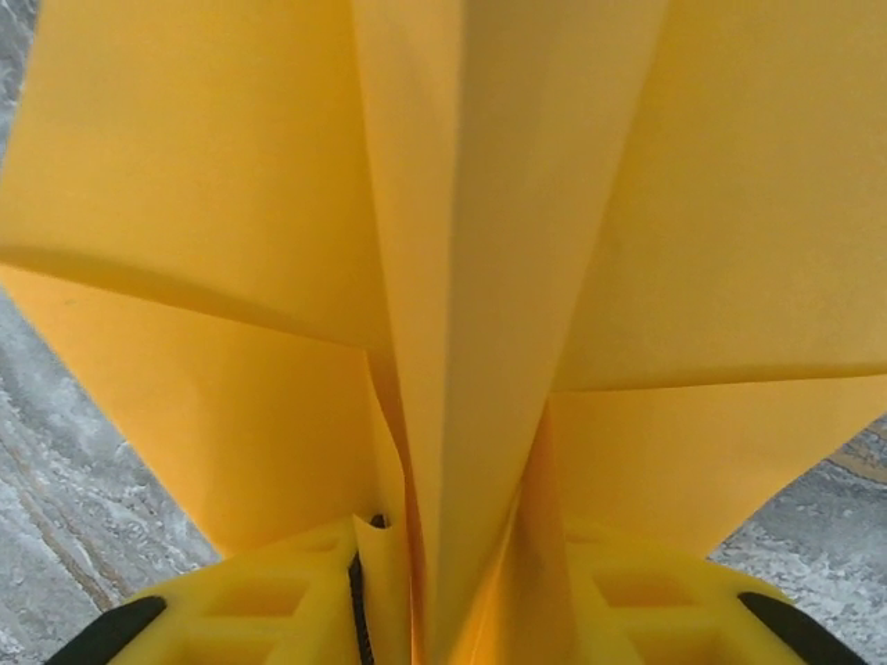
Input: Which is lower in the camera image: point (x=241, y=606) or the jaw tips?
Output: point (x=241, y=606)
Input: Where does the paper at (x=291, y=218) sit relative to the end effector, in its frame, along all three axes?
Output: left: 2.2 cm, then up: 5.4 cm, then forward: 0.5 cm
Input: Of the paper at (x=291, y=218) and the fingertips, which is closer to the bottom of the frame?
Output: the fingertips
